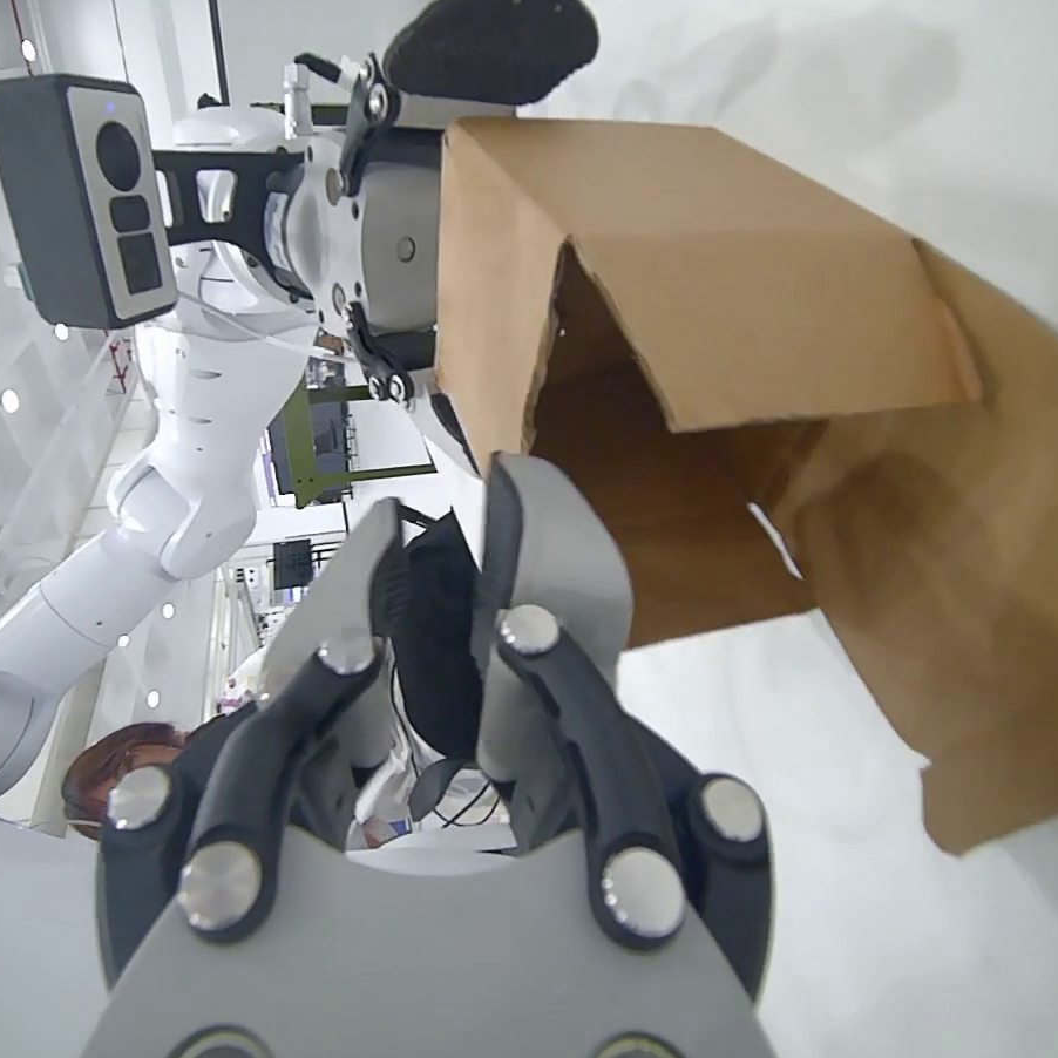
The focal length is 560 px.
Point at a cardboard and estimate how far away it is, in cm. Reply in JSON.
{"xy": [667, 316], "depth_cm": 9.4}
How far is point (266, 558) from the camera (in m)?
5.673
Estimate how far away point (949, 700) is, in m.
0.114
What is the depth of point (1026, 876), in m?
0.101
